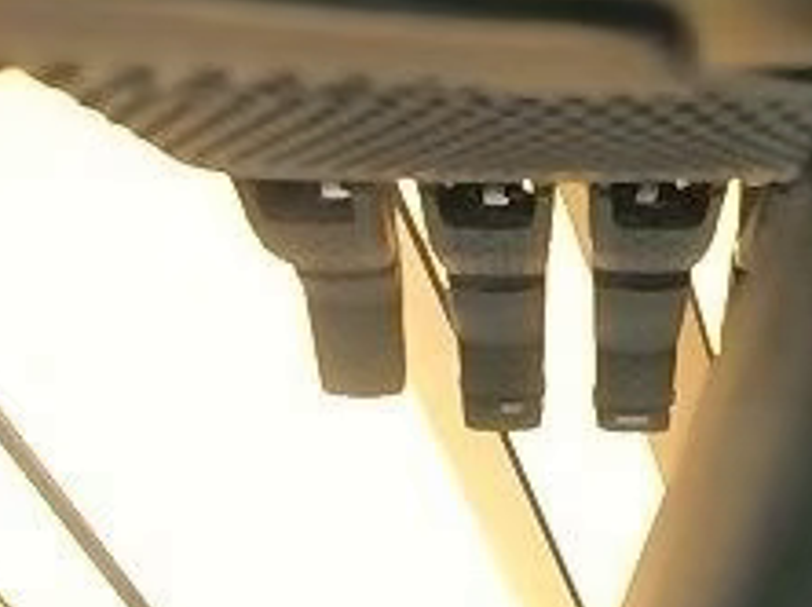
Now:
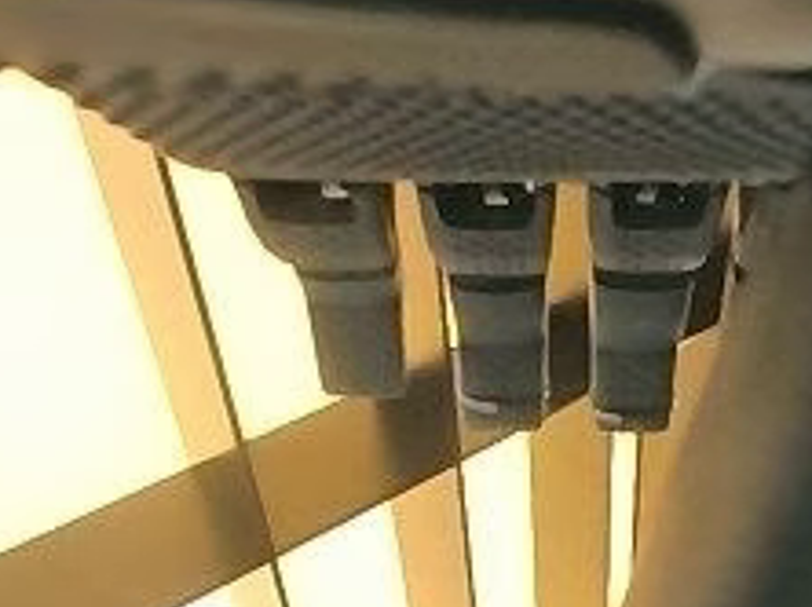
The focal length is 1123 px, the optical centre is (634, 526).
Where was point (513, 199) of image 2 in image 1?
on the gripper
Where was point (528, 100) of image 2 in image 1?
on the gripper
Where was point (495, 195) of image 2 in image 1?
on the gripper
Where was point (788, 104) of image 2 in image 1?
on the gripper
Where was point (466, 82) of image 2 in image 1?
on the gripper
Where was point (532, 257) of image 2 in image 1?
on the gripper
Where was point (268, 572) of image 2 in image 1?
out of view
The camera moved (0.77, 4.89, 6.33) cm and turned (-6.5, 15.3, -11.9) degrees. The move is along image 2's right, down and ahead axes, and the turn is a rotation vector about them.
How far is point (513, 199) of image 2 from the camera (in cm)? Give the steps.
In image 1: it moves with the camera, so can't triangulate
Depth by eye ≈ 10.6 cm
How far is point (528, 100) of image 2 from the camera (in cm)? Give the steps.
In image 1: it moves with the camera, so can't triangulate
Depth by eye ≈ 6.6 cm
